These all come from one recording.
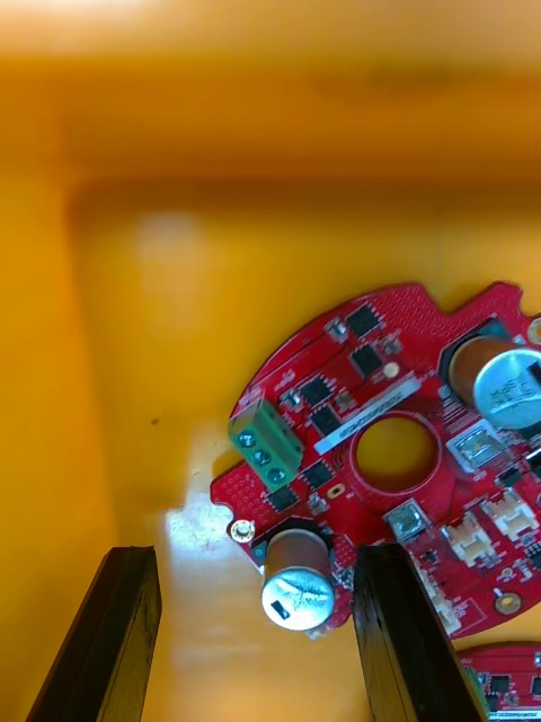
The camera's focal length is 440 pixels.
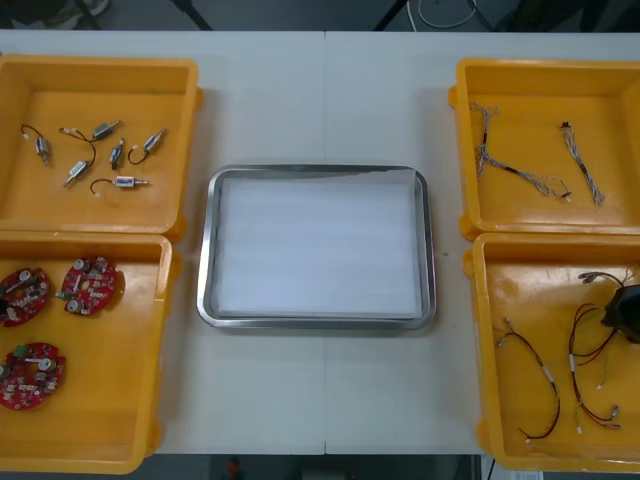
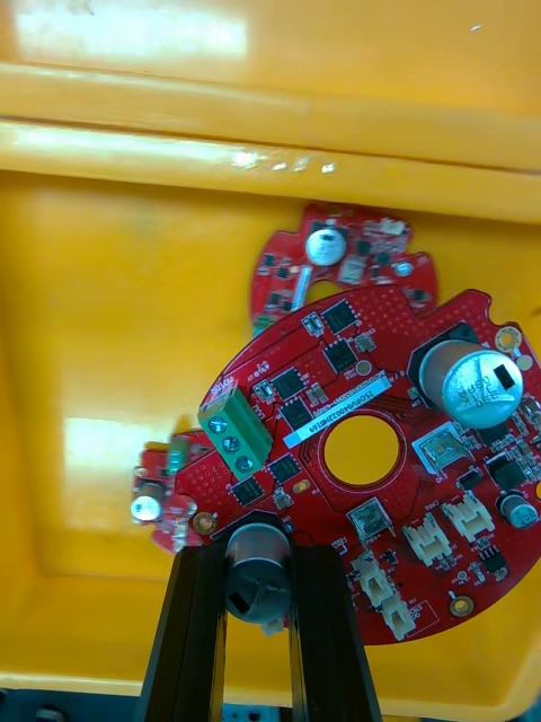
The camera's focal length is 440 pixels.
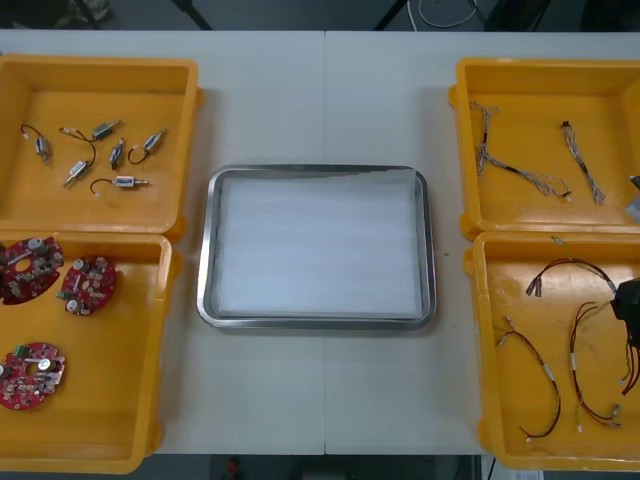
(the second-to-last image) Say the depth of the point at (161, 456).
26.3 cm
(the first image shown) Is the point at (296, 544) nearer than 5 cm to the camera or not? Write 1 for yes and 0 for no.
0
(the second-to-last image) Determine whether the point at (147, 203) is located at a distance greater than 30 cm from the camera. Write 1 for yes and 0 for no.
0
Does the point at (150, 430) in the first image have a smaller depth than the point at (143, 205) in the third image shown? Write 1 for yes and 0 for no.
1
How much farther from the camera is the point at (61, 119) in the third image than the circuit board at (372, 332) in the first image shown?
3.9 cm
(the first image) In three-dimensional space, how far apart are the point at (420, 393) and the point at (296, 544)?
4.5 cm
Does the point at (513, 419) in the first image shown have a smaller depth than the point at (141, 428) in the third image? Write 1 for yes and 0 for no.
1
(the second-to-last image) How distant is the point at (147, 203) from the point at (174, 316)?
5.7 cm
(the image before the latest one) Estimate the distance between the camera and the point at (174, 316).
23.2 cm
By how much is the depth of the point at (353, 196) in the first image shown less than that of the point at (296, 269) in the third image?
12.3 cm
